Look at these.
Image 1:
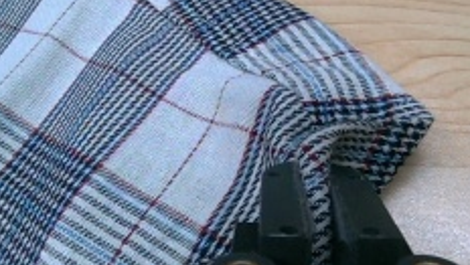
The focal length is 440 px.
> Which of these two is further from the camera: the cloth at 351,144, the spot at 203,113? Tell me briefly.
Looks like the spot at 203,113.
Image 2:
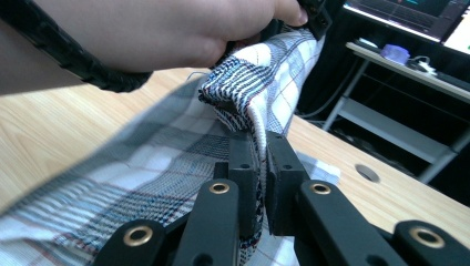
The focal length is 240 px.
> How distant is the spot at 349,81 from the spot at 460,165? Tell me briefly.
Approximately 946 millimeters.
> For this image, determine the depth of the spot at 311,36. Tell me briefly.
The depth is 263 millimeters.
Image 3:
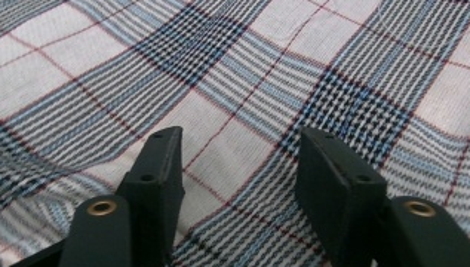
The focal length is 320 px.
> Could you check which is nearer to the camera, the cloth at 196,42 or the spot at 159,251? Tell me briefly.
The spot at 159,251 is nearer the lens.
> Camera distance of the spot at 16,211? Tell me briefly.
It's about 99 millimeters away.
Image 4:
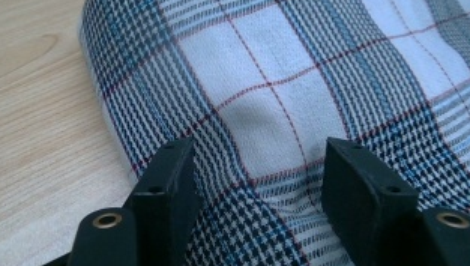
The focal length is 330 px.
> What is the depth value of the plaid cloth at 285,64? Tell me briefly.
Estimated at 125 millimeters.
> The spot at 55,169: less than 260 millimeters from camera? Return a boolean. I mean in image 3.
true
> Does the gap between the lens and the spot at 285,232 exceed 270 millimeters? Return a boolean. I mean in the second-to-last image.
false
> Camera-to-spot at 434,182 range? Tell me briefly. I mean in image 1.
107 millimeters from the camera.
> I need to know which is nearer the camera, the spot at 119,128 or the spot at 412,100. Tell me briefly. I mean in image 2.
The spot at 119,128 is nearer the lens.
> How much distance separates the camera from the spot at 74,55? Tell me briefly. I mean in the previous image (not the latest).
It's roughly 160 millimeters from the lens.
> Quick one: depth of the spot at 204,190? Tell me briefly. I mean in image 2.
68 millimeters, roughly.
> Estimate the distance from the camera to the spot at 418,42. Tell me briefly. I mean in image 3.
The spot at 418,42 sits about 165 millimeters away.
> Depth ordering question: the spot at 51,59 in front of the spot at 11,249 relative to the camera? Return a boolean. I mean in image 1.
false
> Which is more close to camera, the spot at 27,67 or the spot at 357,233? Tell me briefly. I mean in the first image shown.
The spot at 357,233, I think.
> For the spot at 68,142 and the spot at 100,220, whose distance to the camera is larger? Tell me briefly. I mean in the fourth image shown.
The spot at 68,142 lies farther out.
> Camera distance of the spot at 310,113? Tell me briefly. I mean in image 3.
It's roughly 149 millimeters from the lens.
